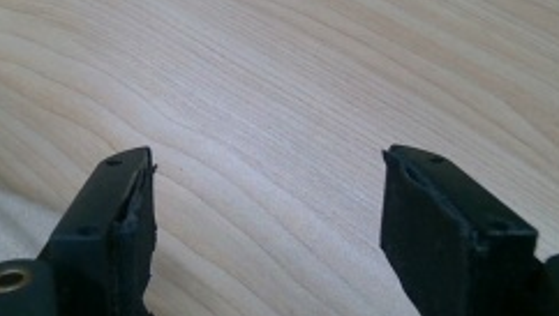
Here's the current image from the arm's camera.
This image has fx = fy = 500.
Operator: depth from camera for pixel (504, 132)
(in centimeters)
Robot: 22.5
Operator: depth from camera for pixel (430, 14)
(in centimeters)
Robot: 26.0
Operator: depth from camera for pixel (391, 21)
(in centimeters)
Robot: 25.7
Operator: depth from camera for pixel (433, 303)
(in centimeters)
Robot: 8.6
